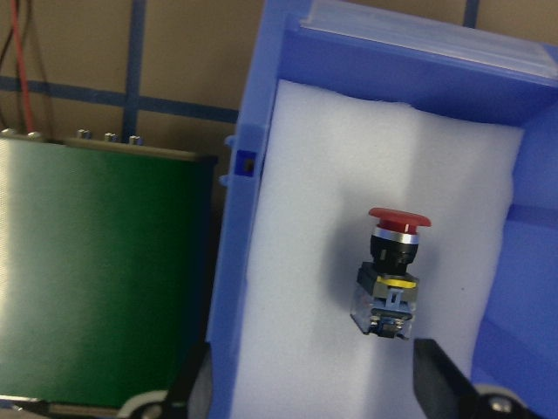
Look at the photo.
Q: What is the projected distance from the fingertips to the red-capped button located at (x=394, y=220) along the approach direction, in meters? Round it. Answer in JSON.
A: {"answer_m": 0.10}
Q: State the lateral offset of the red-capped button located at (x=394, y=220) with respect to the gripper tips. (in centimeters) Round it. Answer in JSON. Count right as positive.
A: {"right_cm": 6}
